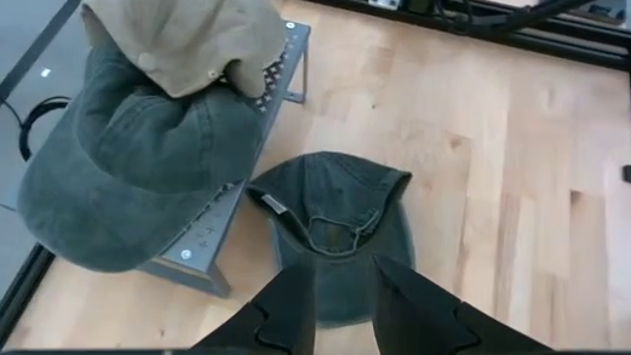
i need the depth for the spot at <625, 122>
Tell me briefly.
Around 61.3cm.
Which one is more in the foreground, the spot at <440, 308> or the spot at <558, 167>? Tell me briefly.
The spot at <440, 308>, I think.
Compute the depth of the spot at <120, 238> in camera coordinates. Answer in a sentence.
That's 31.3cm.
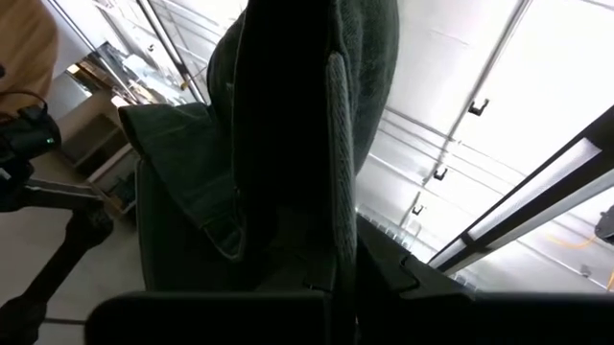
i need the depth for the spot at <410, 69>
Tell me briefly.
Around 249.5cm.
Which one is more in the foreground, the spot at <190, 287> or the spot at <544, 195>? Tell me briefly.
The spot at <190, 287>, I think.
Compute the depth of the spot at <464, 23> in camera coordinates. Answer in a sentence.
That's 194.1cm.
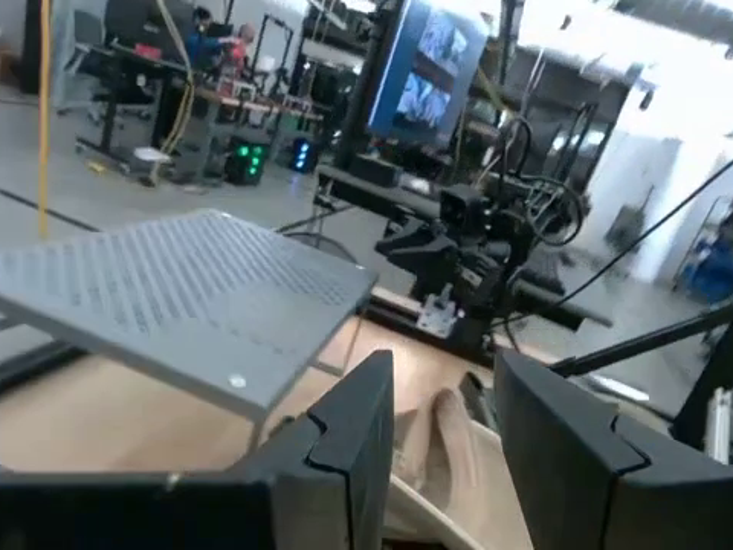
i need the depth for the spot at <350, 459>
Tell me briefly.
Around 6.1cm.
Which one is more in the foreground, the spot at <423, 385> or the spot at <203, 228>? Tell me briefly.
The spot at <203, 228>, I think.
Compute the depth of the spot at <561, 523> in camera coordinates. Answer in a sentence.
That's 7.2cm.
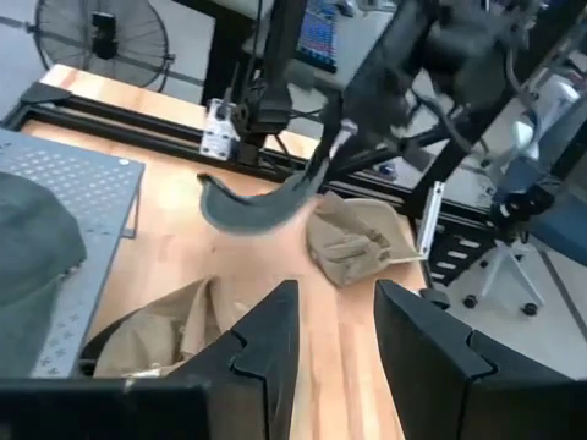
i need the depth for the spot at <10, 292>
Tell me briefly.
Around 27.0cm.
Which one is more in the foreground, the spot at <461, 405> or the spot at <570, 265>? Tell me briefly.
The spot at <461, 405>, I think.
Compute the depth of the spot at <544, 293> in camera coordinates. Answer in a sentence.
That's 220.8cm.
